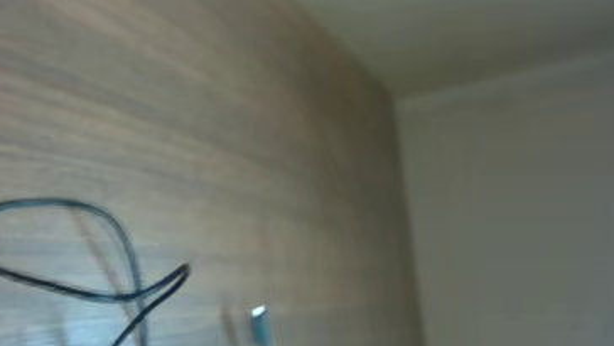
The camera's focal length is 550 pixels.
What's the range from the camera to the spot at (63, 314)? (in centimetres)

29.1 centimetres

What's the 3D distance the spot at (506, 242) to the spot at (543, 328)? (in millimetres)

148 millimetres

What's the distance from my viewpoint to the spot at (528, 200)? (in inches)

36.0 inches

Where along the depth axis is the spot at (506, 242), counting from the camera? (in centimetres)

92.1 centimetres

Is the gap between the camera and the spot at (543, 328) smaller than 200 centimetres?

Yes

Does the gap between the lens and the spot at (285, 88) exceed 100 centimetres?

No

